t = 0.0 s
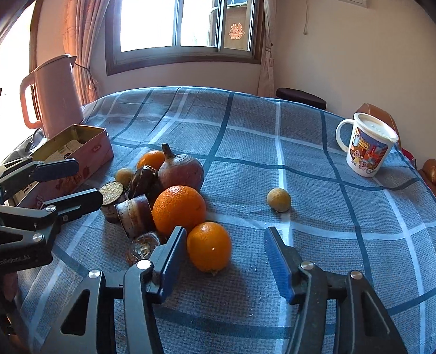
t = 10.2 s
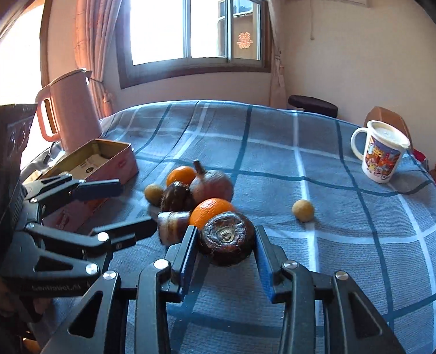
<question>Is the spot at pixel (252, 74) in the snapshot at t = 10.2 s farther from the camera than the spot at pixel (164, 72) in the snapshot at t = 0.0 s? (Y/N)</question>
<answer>Y</answer>
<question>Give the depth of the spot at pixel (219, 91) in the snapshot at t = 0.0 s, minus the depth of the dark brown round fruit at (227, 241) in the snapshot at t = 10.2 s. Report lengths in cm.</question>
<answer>26.7 cm</answer>
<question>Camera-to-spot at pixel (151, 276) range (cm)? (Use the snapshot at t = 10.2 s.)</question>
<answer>6.6 cm</answer>
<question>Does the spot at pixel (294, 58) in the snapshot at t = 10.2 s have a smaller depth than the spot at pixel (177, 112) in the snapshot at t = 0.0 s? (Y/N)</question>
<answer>N</answer>
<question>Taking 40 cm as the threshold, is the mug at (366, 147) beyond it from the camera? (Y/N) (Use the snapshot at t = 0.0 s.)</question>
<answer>N</answer>
